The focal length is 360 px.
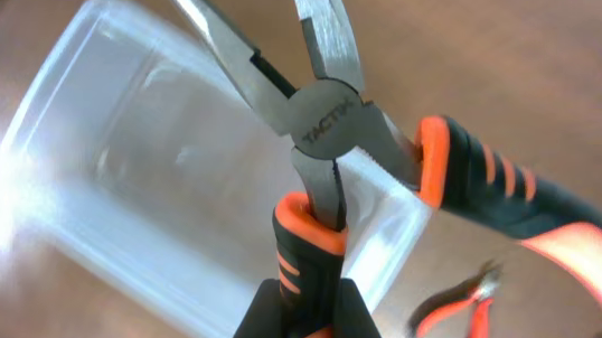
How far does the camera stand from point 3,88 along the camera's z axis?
0.400 metres

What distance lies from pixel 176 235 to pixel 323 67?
14.06 inches

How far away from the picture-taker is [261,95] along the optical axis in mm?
76

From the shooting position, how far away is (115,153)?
0.393 m

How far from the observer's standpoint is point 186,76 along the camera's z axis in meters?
0.386

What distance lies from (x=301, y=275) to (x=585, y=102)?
0.412 meters

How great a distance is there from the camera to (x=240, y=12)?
0.380m

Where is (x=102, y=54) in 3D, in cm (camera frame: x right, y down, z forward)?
(-21.6, -12.5, 39.2)

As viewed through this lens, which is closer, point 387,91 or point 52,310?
point 387,91

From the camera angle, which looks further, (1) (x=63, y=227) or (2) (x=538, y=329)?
(1) (x=63, y=227)

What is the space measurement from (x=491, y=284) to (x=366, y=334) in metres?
0.366

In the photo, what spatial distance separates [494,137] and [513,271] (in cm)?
13.8

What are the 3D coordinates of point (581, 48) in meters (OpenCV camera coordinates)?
(0.282, -0.121, 0.358)

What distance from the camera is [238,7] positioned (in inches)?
14.96

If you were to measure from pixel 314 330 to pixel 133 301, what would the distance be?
1.252ft

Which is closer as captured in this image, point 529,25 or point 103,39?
point 529,25

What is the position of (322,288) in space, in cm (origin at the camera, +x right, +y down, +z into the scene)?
(0.5, 2.6, 7.9)

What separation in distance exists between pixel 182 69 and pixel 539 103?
1.215 ft

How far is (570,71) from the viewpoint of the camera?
36.0cm

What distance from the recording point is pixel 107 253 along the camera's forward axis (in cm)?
39.7

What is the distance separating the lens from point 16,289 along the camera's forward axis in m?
0.405
